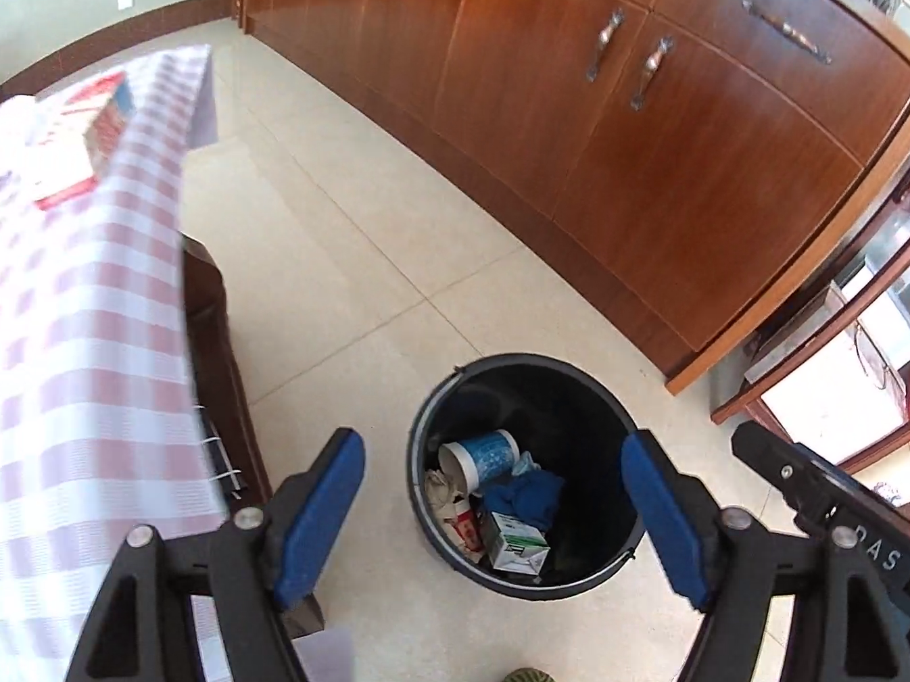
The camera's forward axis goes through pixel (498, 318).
Question: How many millimeters is the paper cup from the camera along each axis? The axes are x right, y down, z forward; give signed x, y, z.
Answer: (-18, 161, 472)

